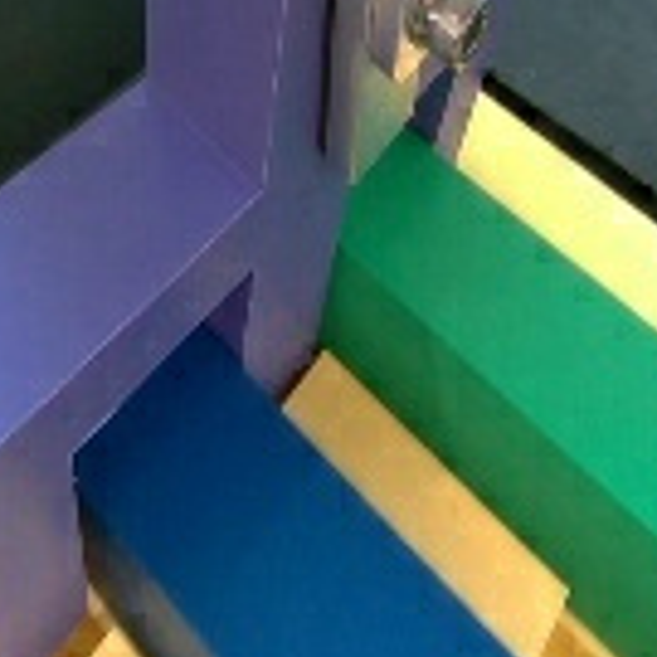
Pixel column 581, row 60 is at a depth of 32 centimeters.
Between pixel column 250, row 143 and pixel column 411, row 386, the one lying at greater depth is pixel column 411, row 386.
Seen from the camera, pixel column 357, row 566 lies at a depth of 14 centimeters.
